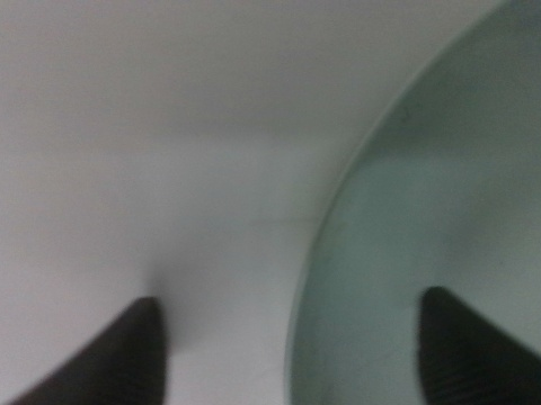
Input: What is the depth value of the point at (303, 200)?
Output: 12.2 cm
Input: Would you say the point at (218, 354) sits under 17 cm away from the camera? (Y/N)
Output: Y
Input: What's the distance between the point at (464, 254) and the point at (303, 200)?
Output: 4.5 cm
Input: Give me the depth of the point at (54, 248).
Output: 11.8 cm
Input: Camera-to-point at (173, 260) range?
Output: 12.2 cm
